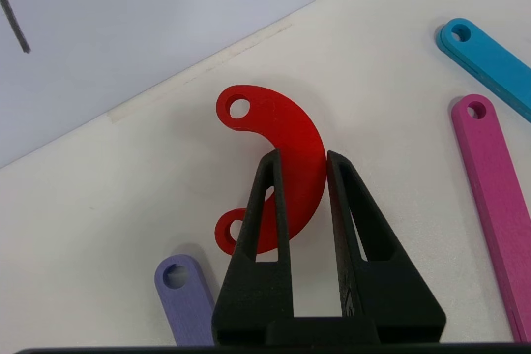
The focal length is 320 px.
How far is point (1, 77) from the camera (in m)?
0.158
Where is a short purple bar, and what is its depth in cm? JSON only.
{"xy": [186, 300], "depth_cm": 12.9}
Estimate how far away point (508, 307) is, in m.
0.134
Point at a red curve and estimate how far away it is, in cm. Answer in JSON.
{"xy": [294, 162], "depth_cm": 12.7}
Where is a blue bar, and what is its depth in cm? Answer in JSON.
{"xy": [515, 83], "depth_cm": 15.1}
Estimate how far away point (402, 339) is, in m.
0.066
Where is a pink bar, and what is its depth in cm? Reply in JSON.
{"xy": [503, 216], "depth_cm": 13.8}
